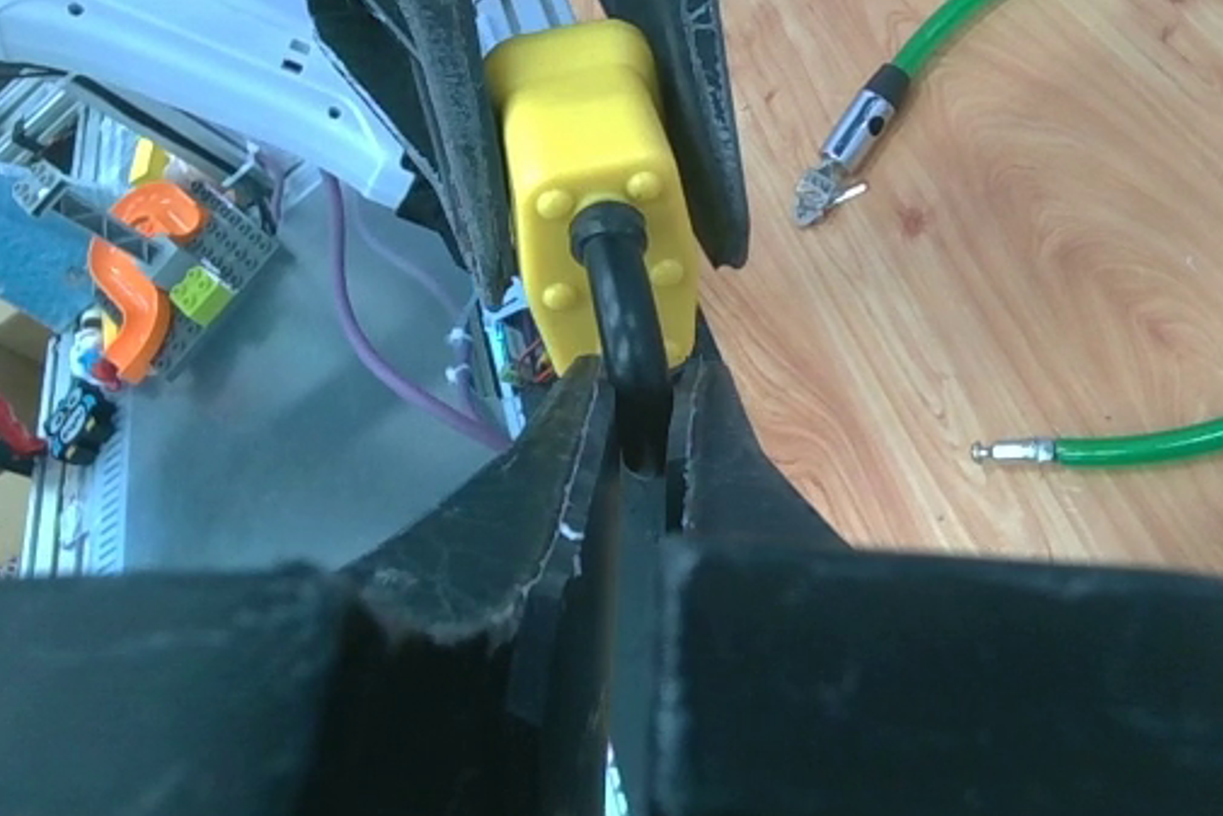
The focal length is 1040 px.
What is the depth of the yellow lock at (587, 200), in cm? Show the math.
Real size ≈ 2.3 cm
Opposite edges: (515, 213), (682, 185)
Size in pixels = √((682 - 515)² + (213 - 185)²) = 169 px
Depth = focal length · real size / size in pixels = 1040 · 2.3 / 169 = 14.2 cm
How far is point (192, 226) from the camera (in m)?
0.787
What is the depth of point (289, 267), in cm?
78.3
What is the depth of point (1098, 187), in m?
0.455
